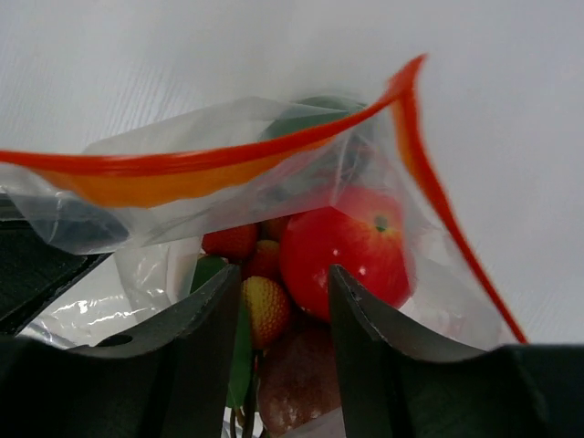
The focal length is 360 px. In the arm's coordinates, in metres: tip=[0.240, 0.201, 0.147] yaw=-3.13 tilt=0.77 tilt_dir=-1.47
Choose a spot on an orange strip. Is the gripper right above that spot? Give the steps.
Orange strip: at (411, 146)
Where the gripper would land: (299, 229)
Gap right in the picture ≈ 0.082 m
Gap up in the picture ≈ 0.064 m
Picture right, in the arm's axes = (cos(yaw), sin(yaw)) = (cos(-3.13), sin(-3.13)) = (-1.000, -0.012)
Picture up, in the arm's axes = (-sin(yaw), cos(yaw)) = (0.012, -1.000)
Move = gap right · picture right + gap up · picture up = 0.082 · (-1.000, -0.012) + 0.064 · (0.012, -1.000) = (-0.081, -0.065) m
Target = tip + move = (0.240, 0.201) + (-0.081, -0.065) = (0.159, 0.136) m
Length of the move = √((-0.081)² + (-0.065)²) = 0.104 m
Lined up (within 0.02 m)? 0.104 ≥ 0.02, so no
